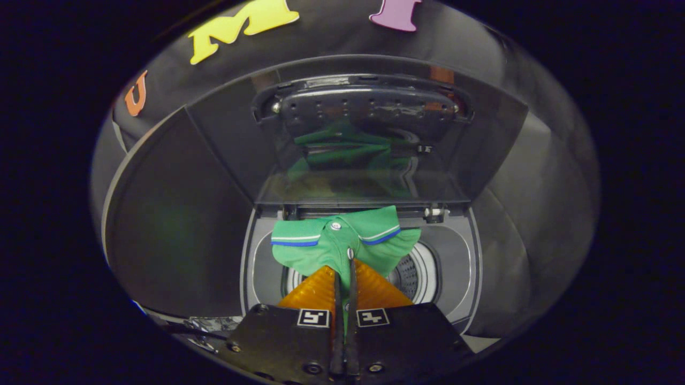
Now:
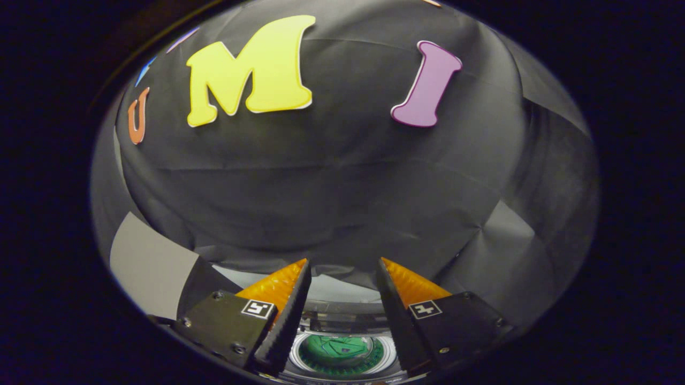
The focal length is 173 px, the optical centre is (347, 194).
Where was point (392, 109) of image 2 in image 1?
[369, 16]
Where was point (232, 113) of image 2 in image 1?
[232, 41]
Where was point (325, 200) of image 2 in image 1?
hidden
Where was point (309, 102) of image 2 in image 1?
[298, 17]
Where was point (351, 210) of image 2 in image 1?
hidden
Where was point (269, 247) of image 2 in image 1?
hidden
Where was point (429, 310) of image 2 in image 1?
on the gripper
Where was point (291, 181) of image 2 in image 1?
hidden
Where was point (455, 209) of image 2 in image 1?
hidden
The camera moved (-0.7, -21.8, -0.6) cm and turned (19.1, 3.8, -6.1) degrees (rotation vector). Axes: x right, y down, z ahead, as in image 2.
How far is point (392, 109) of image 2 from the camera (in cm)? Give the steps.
In image 1: (369, 16)
Lens distortion: too large to triangulate
Estimated depth ≈ 32.9 cm
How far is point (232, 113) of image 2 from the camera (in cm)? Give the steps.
In image 1: (232, 41)
Lens distortion: too large to triangulate
Estimated depth ≈ 29.2 cm
